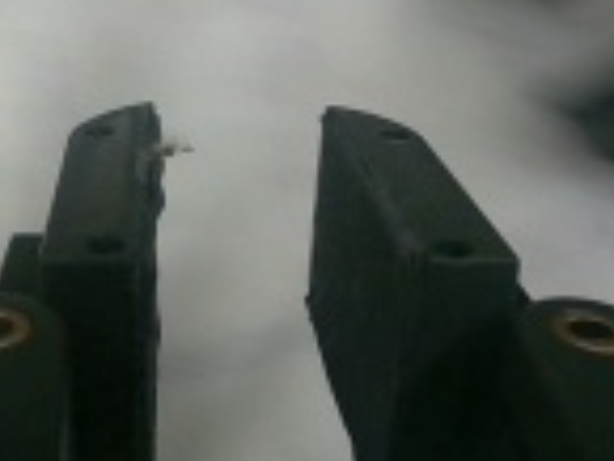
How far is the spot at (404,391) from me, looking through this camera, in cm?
About 7.8 cm from the camera.
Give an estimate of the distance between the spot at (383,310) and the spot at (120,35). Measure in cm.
Estimated: 10.6 cm.
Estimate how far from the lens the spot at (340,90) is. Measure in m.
It's about 0.170 m away.
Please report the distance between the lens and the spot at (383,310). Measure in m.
That's 0.081 m.
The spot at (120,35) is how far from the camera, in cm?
Looks like 16.8 cm.
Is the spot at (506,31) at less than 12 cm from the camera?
no
